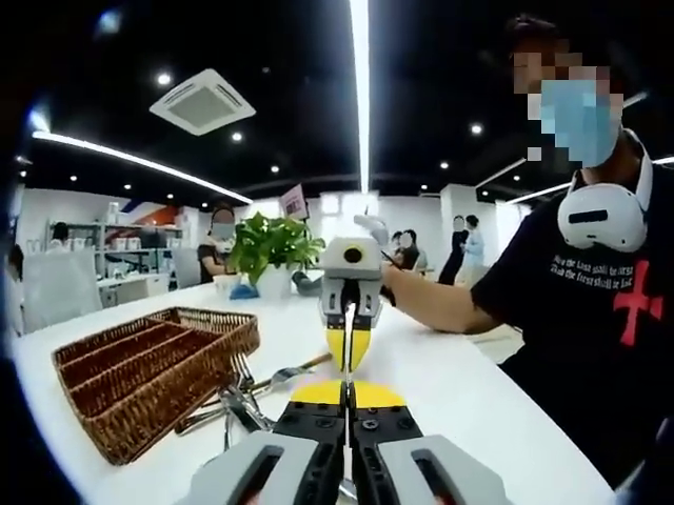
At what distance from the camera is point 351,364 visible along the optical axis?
218 millimetres

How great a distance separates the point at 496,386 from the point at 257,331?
1.212 ft

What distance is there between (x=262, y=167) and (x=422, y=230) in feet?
11.66

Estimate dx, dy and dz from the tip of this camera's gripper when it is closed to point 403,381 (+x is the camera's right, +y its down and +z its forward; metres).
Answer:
(0.070, 0.083, 0.119)

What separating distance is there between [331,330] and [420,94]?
8.685 ft

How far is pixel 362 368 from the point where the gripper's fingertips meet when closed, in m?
0.18

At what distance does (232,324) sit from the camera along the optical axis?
1.235 feet

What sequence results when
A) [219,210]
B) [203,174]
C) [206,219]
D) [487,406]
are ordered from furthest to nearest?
1. [206,219]
2. [203,174]
3. [219,210]
4. [487,406]

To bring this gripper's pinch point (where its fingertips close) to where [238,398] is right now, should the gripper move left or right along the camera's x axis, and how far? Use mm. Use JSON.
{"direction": "left", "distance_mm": 116}

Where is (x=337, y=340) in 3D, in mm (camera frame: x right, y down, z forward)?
(-12, 74, 233)

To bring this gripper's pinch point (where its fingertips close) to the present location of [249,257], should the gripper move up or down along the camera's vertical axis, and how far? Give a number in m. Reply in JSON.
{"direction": "up", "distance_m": 0.101}

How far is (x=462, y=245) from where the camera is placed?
3.03 m

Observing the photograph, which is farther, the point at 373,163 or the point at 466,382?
the point at 373,163

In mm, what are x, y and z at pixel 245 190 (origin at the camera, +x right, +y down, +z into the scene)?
(-2276, -1801, 4320)

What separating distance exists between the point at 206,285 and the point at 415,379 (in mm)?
1224

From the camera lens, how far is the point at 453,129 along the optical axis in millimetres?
2349

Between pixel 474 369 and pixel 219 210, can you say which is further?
pixel 219 210

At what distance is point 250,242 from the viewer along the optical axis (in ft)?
2.33

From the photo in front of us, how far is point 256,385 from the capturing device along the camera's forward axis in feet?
0.74

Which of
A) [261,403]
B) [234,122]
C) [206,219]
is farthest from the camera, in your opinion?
[206,219]

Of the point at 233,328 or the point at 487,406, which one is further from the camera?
the point at 233,328

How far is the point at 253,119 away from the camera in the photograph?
6.864 feet

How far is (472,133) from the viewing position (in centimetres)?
233.1

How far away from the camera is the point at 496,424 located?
13.5 centimetres

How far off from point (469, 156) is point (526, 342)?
382.8 cm

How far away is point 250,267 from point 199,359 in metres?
0.54

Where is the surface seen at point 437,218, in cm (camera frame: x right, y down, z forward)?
(198.5, -120.2, 458.5)
